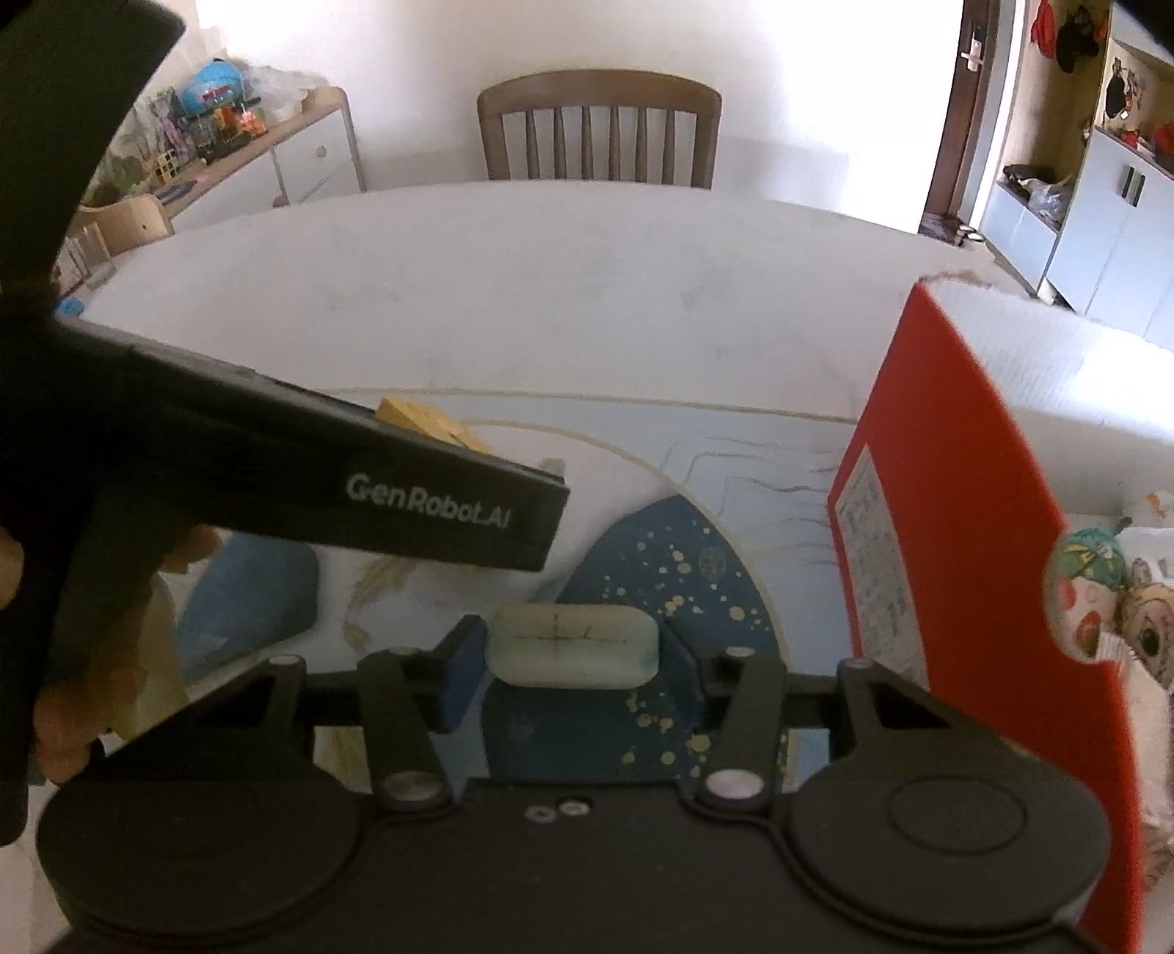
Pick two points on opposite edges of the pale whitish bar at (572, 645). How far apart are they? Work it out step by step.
Physical size: about 2.2 cm
Edge pixels: (571, 689), (573, 604)
Apparent size = sqrt((573 - 571)^2 + (689 - 604)^2) = 85 px
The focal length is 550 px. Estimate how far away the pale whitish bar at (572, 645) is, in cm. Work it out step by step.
Depth = focal length * physical size / apparent size = 550 * 2.2 / 85 = 14.2 cm
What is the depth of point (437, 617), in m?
0.19
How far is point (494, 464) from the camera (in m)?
0.10
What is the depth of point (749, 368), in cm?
27.2
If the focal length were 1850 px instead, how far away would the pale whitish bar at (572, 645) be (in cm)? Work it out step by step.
Depth = focal length * physical size / apparent size = 1850 * 2.2 / 85 = 47.9 cm
